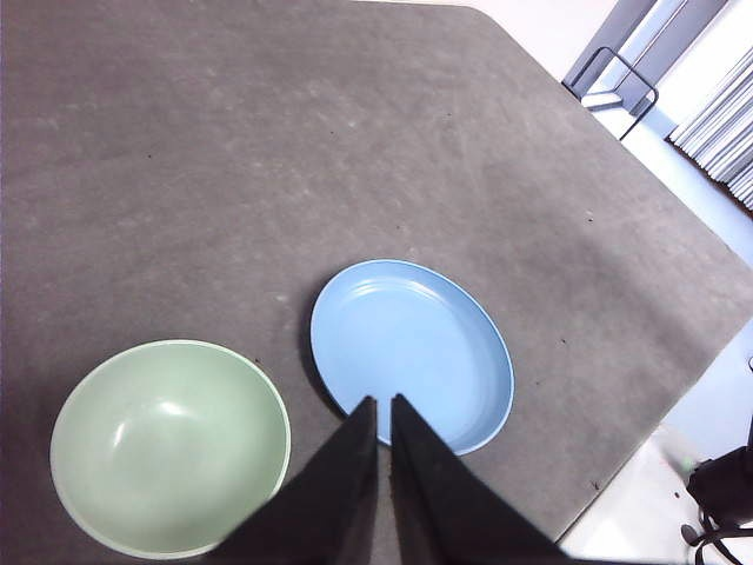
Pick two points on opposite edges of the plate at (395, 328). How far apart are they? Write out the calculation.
Physical size ~ 19.7 cm
Edge pixels: (324, 289), (502, 426)
Size in the image = sqrt((502 - 324)**2 + (426 - 289)**2) = 225 px
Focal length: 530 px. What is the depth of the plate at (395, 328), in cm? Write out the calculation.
Distance from the camera = focal length * physical size / size in the image = 530 * 19.7 / 225 = 46.4 cm
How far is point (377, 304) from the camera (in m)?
0.515
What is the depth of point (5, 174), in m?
0.447
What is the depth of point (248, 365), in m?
0.380
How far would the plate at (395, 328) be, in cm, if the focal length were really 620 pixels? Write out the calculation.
Distance from the camera = focal length * physical size / size in the image = 620 * 19.7 / 225 = 54.3 cm
